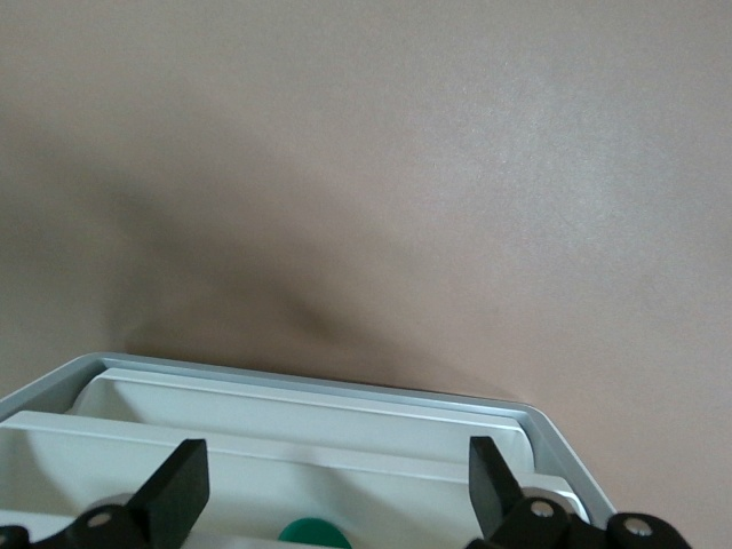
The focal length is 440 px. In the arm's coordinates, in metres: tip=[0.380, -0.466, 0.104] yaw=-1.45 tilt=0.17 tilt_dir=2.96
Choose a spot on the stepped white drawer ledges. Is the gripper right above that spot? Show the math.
Stepped white drawer ledges: pixel (309, 429)
Spot straight below the gripper: (361, 334)
Offset right in the picture ~ -0.030 m
Offset up in the picture ~ -0.048 m
Picture right, in the arm's axes = (cos(yaw), sin(yaw)) = (cos(-1.45), sin(-1.45)) = (0.121, -0.993)
Picture up, in the arm's axes = (-sin(yaw), cos(yaw)) = (0.993, 0.121)
Move = offset right * picture right + offset up * picture up = -0.030 * (0.121, -0.993) + (-0.048) * (0.993, 0.121) = (-0.051, 0.024) m
Target = tip + move = (0.380, -0.466) + (-0.051, 0.024) = (0.329, -0.442) m
Distance to move = sqrt((-0.051)**2 + 0.024**2) = 0.056 m
Lined up (within 0.02 m)? 0.056 >= 0.02, so no
